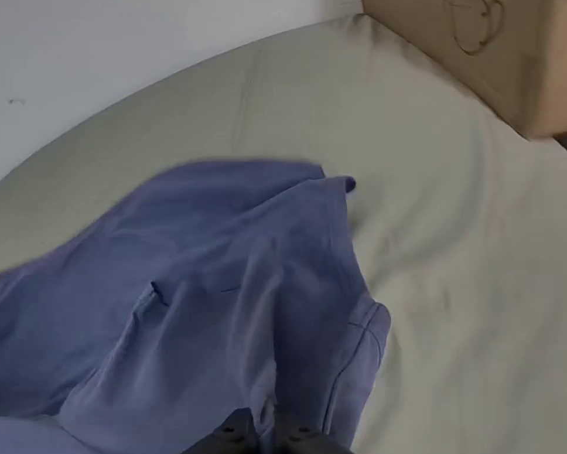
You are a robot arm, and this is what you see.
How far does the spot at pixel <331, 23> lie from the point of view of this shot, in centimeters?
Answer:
70.5 centimeters
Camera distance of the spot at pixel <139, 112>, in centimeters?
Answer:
65.5 centimeters
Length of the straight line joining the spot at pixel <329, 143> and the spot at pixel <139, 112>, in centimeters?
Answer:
46.5 centimeters
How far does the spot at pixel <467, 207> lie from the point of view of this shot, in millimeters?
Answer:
296 millimeters
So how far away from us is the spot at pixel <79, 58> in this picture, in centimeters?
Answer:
67.4 centimeters
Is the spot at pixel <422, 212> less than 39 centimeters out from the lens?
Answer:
yes
